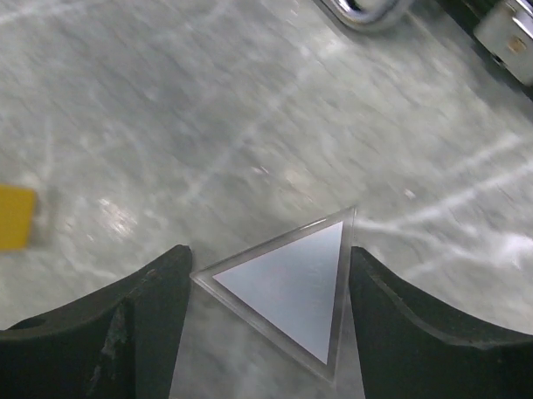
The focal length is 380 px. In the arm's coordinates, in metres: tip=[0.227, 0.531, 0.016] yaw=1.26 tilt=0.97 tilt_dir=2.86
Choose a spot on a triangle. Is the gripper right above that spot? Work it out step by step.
Triangle: pixel (280, 283)
Spot straight below the gripper: (270, 255)
Offset right in the image ~ 0.005 m
Offset up in the image ~ -0.011 m
Image right, in the arm's axes = (cos(yaw), sin(yaw)) = (cos(1.26), sin(1.26)) = (0.306, 0.952)
Image up, in the arm's axes = (-sin(yaw), cos(yaw)) = (-0.952, 0.306)
Move = offset right * image right + offset up * image up = 0.005 * (0.306, 0.952) + (-0.011) * (-0.952, 0.306) = (0.012, 0.001) m
New position = tip + move = (0.227, 0.531) + (0.012, 0.001) = (0.239, 0.532) m
Length of the move = sqrt(0.012**2 + 0.001**2) = 0.012 m
Lined up (within 0.02 m)? 0.012 < 0.02, so yes
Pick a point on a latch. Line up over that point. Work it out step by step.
Latch: pixel (528, 47)
Spot straight below the gripper: (270, 255)
Offset right in the image ~ 0.091 m
Offset up in the image ~ 0.071 m
Image right, in the arm's axes = (cos(yaw), sin(yaw)) = (cos(1.26), sin(1.26)) = (0.306, 0.952)
Image up, in the arm's axes = (-sin(yaw), cos(yaw)) = (-0.952, 0.306)
Move = offset right * image right + offset up * image up = 0.091 * (0.306, 0.952) + 0.071 * (-0.952, 0.306) = (-0.040, 0.108) m
New position = tip + move = (0.227, 0.531) + (-0.040, 0.108) = (0.187, 0.639) m
Length of the move = sqrt((-0.040)**2 + 0.108**2) = 0.115 m
Already lined up (within 0.02 m)? 0.115 >= 0.02, so no
